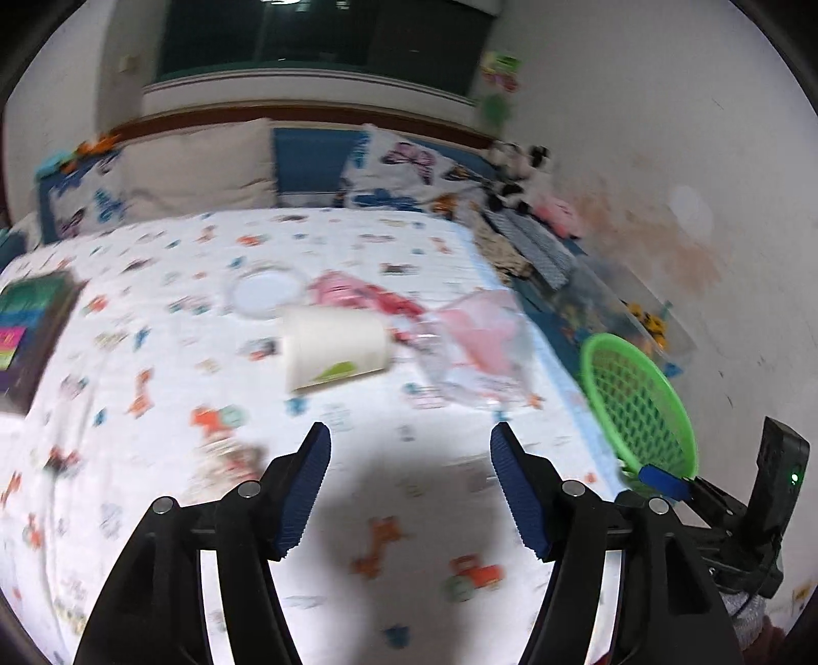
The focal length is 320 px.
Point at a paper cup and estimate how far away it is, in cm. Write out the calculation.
Location: (335, 342)
Endpoints: (330, 306), (342, 381)
Size in the image = sqrt((342 - 330)^2 + (381 - 306)^2) = 76 px
True size ≈ 6.0 cm
Distance from the camera = focal length * true size / size in the image = 320 * 6.0 / 76 = 25.3 cm
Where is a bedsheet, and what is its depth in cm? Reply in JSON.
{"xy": [153, 369], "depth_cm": 22.0}
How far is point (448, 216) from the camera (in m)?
1.104
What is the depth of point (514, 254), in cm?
110.4
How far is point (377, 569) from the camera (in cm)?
16.9
